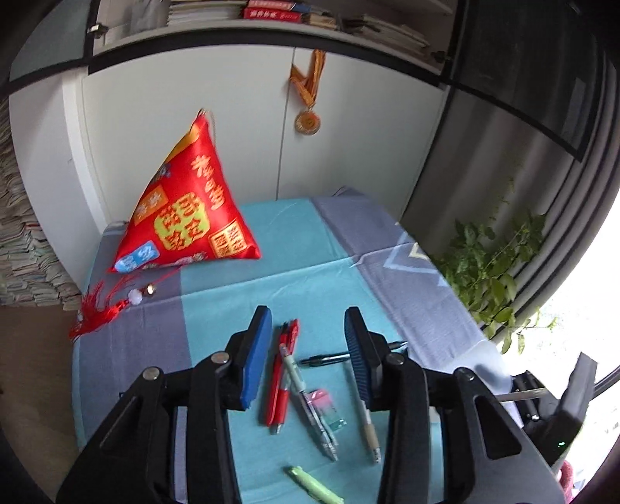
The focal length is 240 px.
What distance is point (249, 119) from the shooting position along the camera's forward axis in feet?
1.605

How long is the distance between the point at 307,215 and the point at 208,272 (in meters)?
0.207

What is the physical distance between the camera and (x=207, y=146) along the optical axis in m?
0.246

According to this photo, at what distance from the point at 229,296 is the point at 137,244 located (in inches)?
5.21

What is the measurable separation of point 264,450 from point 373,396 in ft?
0.619

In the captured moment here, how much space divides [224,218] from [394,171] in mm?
671

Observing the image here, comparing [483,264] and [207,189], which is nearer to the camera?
[207,189]

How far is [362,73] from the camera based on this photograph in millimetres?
477

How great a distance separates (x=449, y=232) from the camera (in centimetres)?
78.2

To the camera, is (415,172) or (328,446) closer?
(328,446)

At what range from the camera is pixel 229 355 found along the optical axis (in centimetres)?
7.1

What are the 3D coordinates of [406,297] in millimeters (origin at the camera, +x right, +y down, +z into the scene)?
(141, 65, 330)

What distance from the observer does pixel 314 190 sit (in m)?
0.715

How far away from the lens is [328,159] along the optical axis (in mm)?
647

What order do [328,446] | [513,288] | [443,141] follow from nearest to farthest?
[328,446] → [513,288] → [443,141]

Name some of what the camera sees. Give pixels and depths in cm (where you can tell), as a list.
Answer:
- red tassel [102, 313]
- black pen [329, 358]: 24.0 cm
- clear pen [310, 403]
- beige-grip pen [366, 422]: 19.6 cm
- red pyramid cushion [190, 216]: 24.2 cm
- green pen [314, 486]

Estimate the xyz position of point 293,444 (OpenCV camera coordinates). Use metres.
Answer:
(-0.017, 0.185, 0.176)

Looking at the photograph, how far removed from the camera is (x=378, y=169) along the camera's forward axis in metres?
0.732
